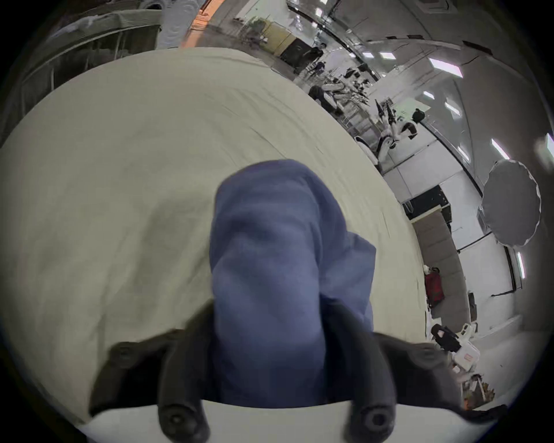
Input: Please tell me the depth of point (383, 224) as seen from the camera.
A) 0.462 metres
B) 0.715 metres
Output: A
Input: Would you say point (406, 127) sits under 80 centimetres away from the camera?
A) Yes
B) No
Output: B
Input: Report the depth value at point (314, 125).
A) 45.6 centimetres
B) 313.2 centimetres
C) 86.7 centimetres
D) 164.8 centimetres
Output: A
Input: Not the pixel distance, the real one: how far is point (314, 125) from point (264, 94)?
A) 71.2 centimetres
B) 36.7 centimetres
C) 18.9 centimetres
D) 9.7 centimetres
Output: C
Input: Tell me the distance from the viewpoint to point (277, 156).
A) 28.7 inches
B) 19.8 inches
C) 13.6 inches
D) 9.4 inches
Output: D
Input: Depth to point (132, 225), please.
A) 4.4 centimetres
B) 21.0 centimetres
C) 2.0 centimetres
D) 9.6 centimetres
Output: D
